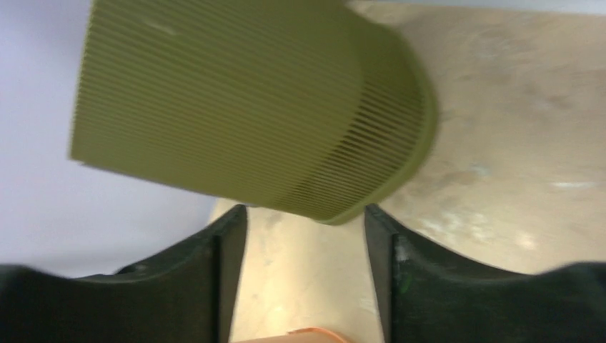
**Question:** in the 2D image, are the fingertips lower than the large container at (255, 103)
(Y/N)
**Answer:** Y

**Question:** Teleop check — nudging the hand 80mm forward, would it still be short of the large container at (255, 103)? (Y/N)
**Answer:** Y

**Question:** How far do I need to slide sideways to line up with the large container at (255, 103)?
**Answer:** Left: 0.04m

